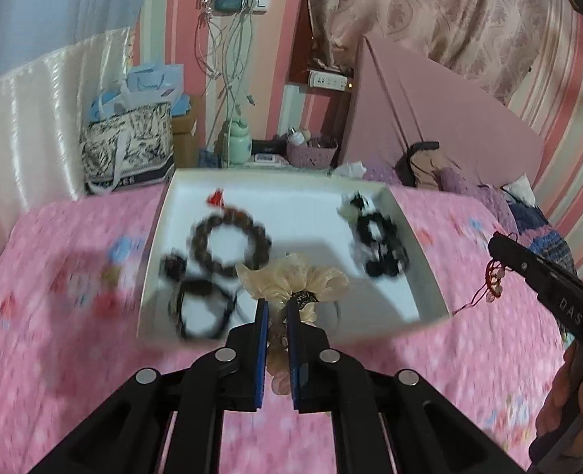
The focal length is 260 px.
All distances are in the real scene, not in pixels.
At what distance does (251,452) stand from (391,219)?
35.4 centimetres

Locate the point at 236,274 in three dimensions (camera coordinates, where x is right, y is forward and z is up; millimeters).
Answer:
(-58, 265, -40)

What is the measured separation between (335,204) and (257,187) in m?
0.12

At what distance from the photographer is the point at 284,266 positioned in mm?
143

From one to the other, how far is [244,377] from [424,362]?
0.26 m

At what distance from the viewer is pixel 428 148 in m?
0.98

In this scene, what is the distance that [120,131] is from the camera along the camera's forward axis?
430 millimetres

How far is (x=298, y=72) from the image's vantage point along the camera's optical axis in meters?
0.81

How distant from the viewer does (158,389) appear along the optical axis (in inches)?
2.32

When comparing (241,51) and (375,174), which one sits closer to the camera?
(241,51)

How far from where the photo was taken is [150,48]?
594 millimetres

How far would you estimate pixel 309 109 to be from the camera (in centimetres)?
94.1

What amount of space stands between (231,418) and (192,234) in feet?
0.69

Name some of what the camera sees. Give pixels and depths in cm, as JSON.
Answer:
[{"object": "cream scrunchie", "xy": [293, 280], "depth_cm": 13.5}, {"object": "white tray", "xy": [417, 245], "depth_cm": 31.9}]

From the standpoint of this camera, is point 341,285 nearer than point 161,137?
Yes

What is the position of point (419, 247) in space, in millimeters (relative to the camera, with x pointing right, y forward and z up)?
(174, 316, -13)

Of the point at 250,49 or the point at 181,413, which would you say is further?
the point at 250,49

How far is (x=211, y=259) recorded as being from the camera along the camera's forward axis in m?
0.27
